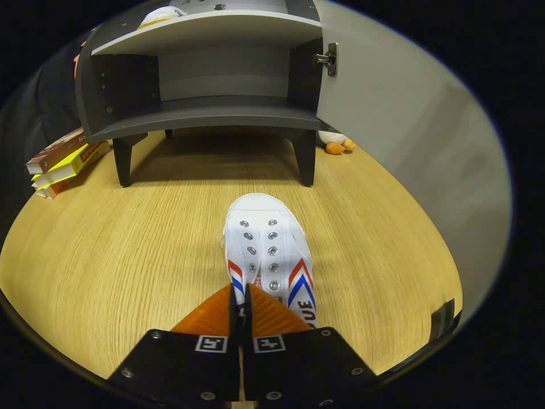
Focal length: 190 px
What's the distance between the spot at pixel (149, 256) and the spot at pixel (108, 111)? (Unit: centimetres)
roughly 28.6 cm
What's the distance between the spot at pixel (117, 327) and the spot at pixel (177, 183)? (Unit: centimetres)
roughly 26.8 cm
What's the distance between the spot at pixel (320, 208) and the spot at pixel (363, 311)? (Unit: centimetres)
roughly 17.6 cm
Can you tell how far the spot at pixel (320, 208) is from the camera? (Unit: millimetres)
roughly 275 mm
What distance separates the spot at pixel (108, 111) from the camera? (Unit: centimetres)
roughly 17.7 cm
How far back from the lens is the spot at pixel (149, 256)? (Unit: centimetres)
roughly 17.7 cm
